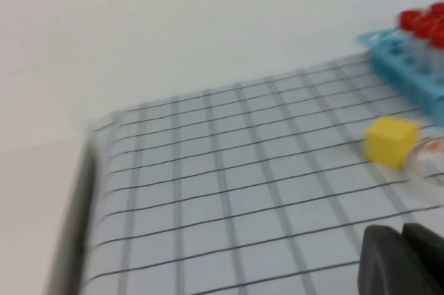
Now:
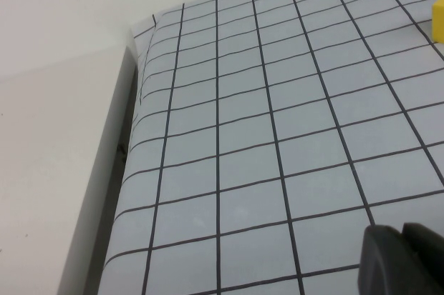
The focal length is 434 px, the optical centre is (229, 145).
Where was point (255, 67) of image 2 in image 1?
[210, 172]
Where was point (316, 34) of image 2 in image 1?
[265, 145]
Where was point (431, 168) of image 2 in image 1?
hidden
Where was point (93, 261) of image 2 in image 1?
out of view
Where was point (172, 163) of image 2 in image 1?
[130, 268]
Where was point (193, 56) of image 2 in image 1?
[152, 157]
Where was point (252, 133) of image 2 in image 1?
[208, 239]
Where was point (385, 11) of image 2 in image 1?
[324, 128]
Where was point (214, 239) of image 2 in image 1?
out of view
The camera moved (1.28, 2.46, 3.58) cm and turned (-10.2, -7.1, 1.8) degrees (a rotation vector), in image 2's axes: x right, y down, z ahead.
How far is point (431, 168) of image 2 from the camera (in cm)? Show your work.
Same point in image 1: hidden, so can't triangulate
Estimated depth ≈ 28.4 cm
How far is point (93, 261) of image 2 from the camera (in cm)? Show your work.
Same point in image 1: out of view, so can't triangulate
Estimated depth ≈ 40.5 cm
